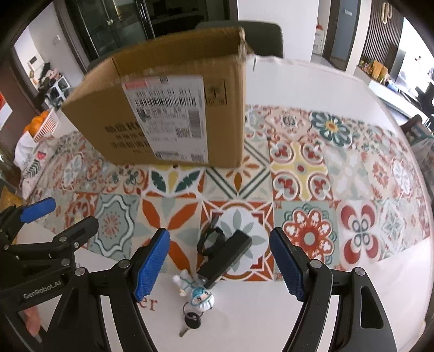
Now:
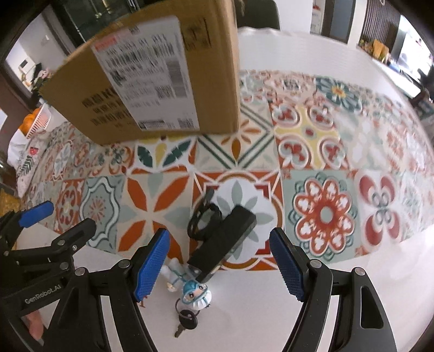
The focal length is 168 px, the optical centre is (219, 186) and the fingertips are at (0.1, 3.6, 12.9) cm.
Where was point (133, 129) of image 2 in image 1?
[148, 155]
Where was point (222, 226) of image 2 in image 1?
[225, 245]
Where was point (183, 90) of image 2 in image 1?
[199, 133]
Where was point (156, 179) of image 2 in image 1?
[169, 203]
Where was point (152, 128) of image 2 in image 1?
[166, 157]
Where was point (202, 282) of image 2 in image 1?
[208, 288]
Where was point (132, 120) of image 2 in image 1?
[150, 149]
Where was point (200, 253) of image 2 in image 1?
[206, 265]
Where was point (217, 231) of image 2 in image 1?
[221, 249]
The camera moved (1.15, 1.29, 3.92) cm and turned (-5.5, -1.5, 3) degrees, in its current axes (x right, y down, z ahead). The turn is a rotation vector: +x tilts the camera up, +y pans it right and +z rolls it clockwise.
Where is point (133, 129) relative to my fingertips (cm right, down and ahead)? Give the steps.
Same point in image 1: (148, 155)
Lens distortion: too large to triangulate
Estimated depth ≈ 18.4 cm
Right of the camera ≈ -11.0 cm
Down from the camera ≈ -7.3 cm
Offset = (right, down, depth) − fingertips = (-11.0, -7.3, 18.4) − (0.1, 3.6, 12.9) = (-11.1, -10.9, 5.5) cm
Between the fingers? no
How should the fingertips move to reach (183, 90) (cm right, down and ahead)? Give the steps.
Same point in image 1: (199, 133)
Lens distortion: too large to triangulate
Estimated depth ≈ 12.7 cm
Right of the camera ≈ -3.1 cm
Down from the camera ≈ -8.5 cm
Offset = (right, down, depth) − fingertips = (-3.1, -8.5, 12.7) − (0.1, 3.6, 12.9) = (-3.2, -12.1, -0.2) cm
Between the fingers? no
